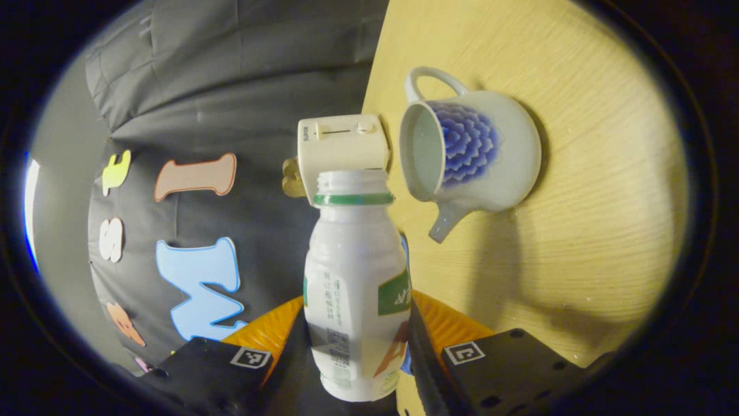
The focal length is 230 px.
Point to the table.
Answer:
[586, 249]

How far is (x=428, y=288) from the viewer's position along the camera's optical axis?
293mm

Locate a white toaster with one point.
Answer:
(342, 149)

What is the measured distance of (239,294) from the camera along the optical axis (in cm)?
42.3

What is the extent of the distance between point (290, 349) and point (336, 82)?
69.9cm

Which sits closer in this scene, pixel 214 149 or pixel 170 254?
pixel 170 254

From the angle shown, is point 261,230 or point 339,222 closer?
point 339,222

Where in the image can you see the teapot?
[470, 152]

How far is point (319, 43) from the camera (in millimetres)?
438

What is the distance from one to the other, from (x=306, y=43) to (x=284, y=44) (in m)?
0.064

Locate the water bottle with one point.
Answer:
(356, 292)

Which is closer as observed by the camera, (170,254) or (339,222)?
(339,222)

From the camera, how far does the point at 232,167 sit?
1.653ft

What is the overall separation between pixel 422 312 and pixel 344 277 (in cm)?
5.5

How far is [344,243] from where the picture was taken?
0.091 meters

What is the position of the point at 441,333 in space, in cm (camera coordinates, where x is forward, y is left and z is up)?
(8.4, -3.5, -6.8)

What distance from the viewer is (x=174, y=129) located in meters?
0.488

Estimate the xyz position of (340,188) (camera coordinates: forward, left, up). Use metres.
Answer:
(0.091, 0.012, 0.009)

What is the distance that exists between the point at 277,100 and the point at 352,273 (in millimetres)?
670

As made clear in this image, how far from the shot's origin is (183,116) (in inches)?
19.34

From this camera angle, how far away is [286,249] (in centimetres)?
47.9
